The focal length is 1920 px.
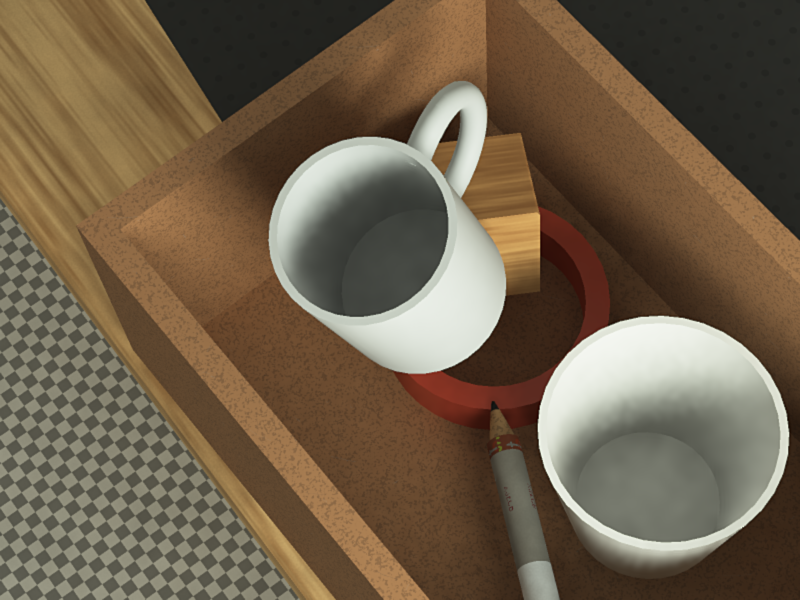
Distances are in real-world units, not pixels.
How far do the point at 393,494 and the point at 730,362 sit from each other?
0.153 metres

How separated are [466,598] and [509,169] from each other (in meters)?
0.173

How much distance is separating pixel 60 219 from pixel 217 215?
0.406ft

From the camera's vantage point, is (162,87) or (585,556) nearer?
(585,556)

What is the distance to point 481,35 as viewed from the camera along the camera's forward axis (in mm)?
793

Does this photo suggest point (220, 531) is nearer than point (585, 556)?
No

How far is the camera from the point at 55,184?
85.9cm

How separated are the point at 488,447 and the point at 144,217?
165mm

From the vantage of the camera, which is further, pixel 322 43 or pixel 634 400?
pixel 322 43

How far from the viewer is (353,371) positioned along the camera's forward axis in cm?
81.2

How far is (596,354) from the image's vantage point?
72.8 centimetres

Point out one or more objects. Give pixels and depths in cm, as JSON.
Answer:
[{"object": "mug", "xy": [393, 241], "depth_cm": 74.3}]

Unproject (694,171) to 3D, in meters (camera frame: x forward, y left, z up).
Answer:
(0.711, -0.109, 0.048)

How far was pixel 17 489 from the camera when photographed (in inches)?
62.63

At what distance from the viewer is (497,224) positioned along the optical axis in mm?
748

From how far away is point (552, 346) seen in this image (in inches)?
31.96

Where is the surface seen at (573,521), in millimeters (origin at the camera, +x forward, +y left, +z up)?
(725, -66, -84)

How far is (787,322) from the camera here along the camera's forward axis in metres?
0.721
